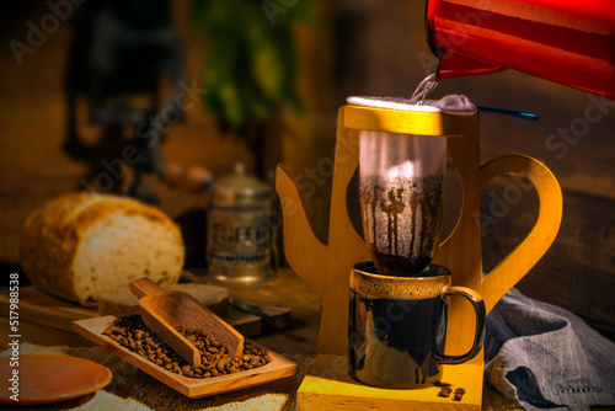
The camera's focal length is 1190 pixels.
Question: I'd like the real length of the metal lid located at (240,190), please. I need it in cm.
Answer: 7.0 centimetres

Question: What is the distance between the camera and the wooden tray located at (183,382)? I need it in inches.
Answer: 38.0 inches

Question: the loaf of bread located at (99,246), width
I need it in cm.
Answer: 11.8 centimetres

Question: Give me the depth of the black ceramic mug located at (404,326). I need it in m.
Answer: 0.964 metres

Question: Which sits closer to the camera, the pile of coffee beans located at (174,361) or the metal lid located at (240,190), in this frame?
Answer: The pile of coffee beans

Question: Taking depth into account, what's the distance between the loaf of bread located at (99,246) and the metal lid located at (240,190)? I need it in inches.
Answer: 8.2 inches

